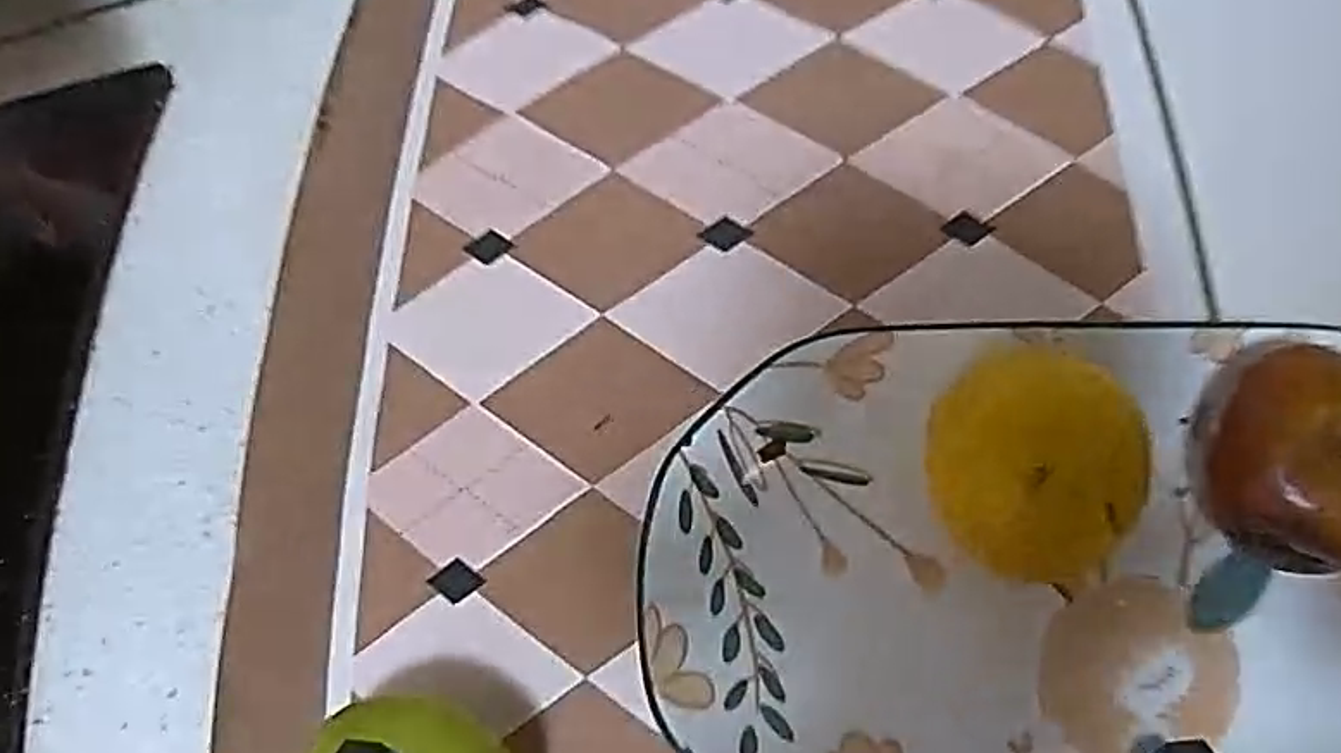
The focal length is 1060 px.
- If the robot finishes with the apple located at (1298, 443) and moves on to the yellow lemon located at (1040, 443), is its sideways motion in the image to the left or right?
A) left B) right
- A)
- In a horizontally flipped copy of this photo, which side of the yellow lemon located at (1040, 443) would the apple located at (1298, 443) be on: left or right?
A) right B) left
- B)
